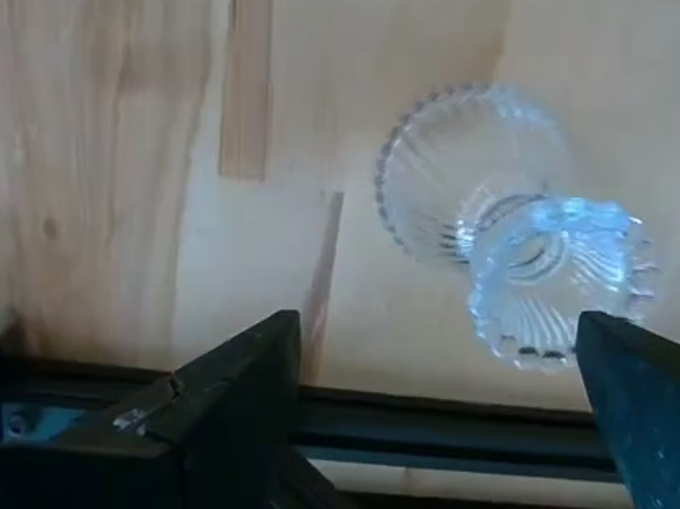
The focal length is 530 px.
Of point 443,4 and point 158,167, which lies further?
point 158,167

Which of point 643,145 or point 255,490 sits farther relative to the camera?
point 643,145

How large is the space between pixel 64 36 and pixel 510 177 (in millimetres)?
157

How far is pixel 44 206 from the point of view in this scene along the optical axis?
0.196m

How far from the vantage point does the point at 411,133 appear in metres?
0.185

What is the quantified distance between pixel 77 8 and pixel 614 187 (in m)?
0.195

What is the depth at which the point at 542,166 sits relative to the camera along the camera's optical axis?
18.8 centimetres

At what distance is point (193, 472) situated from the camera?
6.4 cm

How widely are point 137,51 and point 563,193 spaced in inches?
6.21

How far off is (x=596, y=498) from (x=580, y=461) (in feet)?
0.134

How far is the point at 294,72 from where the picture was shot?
177 millimetres

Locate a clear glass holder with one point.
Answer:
[516,250]

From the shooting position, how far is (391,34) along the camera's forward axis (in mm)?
172

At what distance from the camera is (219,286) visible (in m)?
0.208

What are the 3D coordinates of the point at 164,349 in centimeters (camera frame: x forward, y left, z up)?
(21.9, 7.0, -3.8)

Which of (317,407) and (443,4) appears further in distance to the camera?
(317,407)

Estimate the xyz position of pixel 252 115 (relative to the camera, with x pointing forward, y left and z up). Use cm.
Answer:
(18.3, 2.9, 4.8)

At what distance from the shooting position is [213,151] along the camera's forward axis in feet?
0.617
